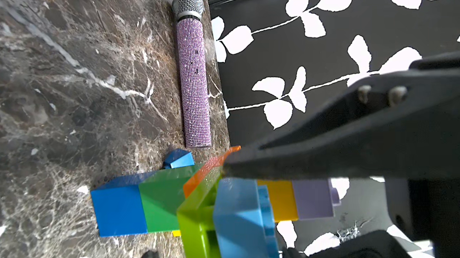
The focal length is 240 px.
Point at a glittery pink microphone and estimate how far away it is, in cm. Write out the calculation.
Position in the image: (194, 81)
Edge pixels: (178, 68), (206, 67)
Size in the image = sqrt((206 - 178)^2 + (68 - 67)^2) = 28 px
Real size ≈ 4.1 cm
Distance from the camera = focal length * real size / size in the image = 240 * 4.1 / 28 = 35.1 cm
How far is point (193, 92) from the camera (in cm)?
34.4
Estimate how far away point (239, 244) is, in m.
0.096
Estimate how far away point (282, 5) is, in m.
0.712
